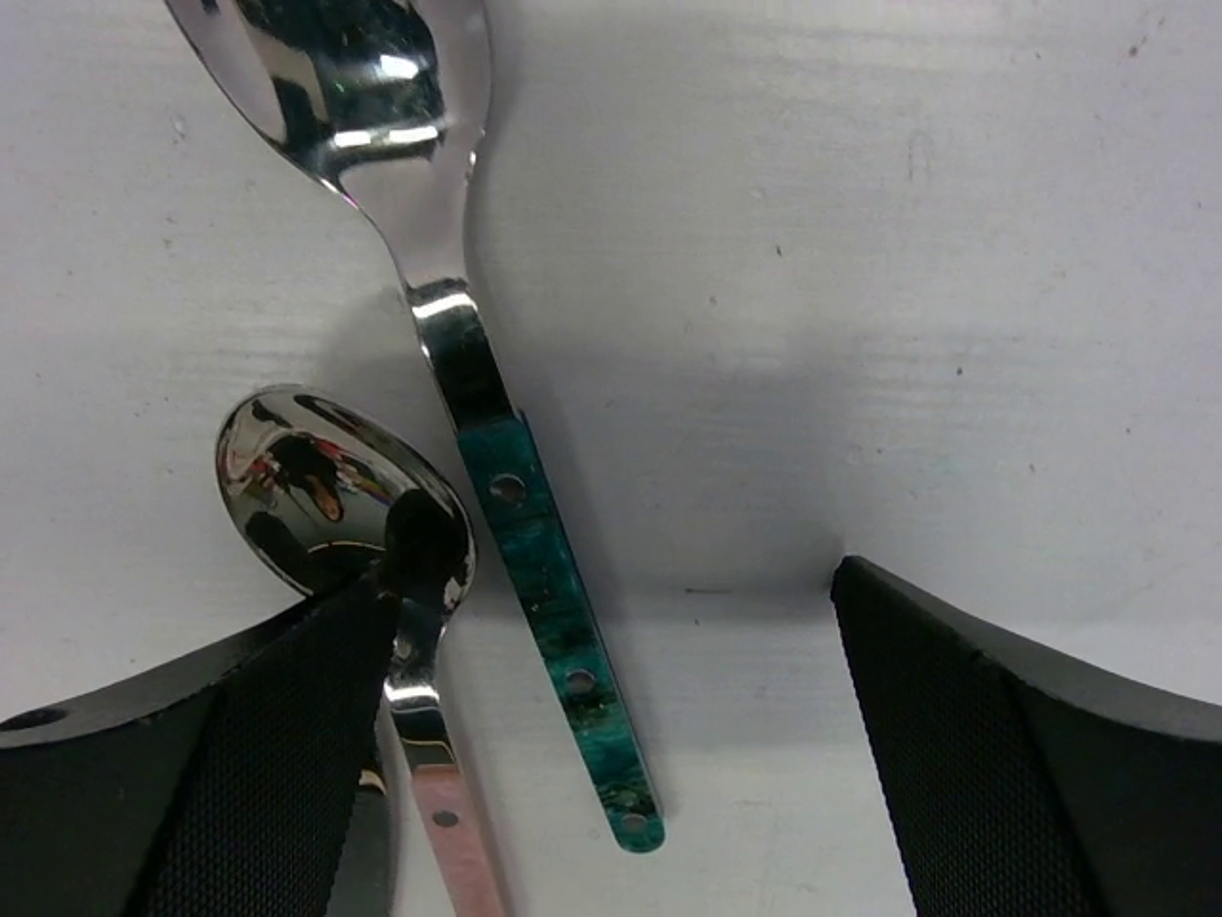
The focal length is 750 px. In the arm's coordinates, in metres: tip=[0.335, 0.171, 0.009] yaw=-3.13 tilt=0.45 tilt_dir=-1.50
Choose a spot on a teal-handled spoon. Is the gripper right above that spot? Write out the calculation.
Teal-handled spoon: at (535, 554)
Where the gripper would land: (619, 556)
Offset right in the picture: about -0.015 m
Offset up in the picture: about 0.006 m
Picture right, in the arm's axes = (cos(yaw), sin(yaw)) = (cos(-3.13), sin(-3.13)) = (-1.000, -0.012)
Picture up, in the arm's axes = (-sin(yaw), cos(yaw)) = (0.012, -1.000)
Move = offset right * picture right + offset up * picture up = -0.015 * (-1.000, -0.012) + 0.006 * (0.012, -1.000) = (0.015, -0.006) m
New position = tip + move = (0.335, 0.171) + (0.015, -0.006) = (0.350, 0.165) m
Length of the move = sqrt(0.015^2 + (-0.006)^2) = 0.016 m
Lined up (within 0.02 m)? 0.016 < 0.02, so yes
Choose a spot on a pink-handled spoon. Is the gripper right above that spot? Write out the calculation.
Pink-handled spoon: at (335, 478)
Where the gripper would land: (619, 556)
Offset right in the picture: about -0.050 m
Offset up in the picture: about 0.022 m
Picture right, in the arm's axes = (cos(yaw), sin(yaw)) = (cos(-3.13), sin(-3.13)) = (-1.000, -0.012)
Picture up, in the arm's axes = (-sin(yaw), cos(yaw)) = (0.012, -1.000)
Move = offset right * picture right + offset up * picture up = -0.050 * (-1.000, -0.012) + 0.022 * (0.012, -1.000) = (0.050, -0.021) m
New position = tip + move = (0.335, 0.171) + (0.050, -0.021) = (0.385, 0.150) m
Length of the move = sqrt(0.050^2 + (-0.021)^2) = 0.054 m
Lined up (within 0.02 m)? 0.054 >= 0.02, so no
